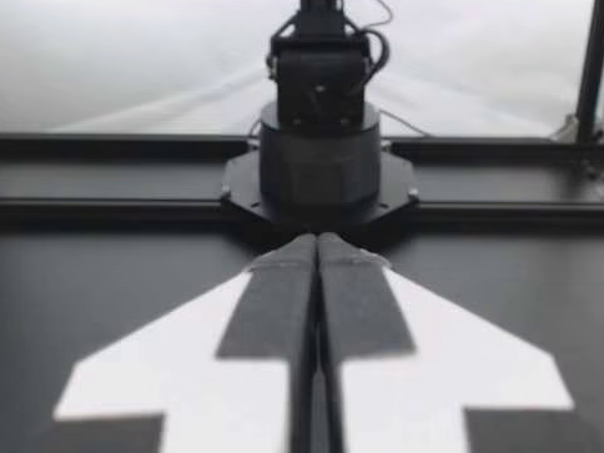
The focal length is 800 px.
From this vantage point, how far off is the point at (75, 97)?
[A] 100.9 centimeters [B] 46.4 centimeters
[A] 100.9 centimeters
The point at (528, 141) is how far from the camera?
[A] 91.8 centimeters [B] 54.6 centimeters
[A] 91.8 centimeters
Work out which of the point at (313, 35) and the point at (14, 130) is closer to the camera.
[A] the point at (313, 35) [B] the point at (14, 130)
[A] the point at (313, 35)
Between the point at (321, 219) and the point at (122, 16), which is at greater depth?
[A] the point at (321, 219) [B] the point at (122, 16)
[B] the point at (122, 16)
